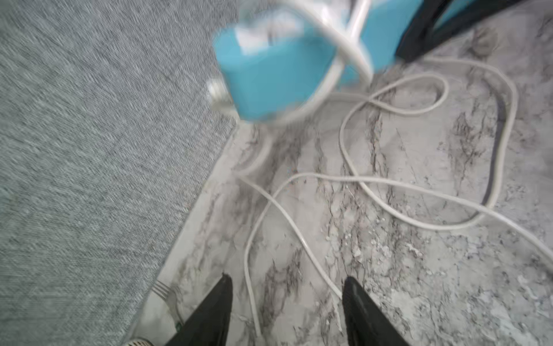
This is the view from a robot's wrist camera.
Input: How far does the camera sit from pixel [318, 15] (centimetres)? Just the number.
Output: 8.9
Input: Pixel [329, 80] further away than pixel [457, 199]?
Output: no
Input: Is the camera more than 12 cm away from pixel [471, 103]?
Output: yes
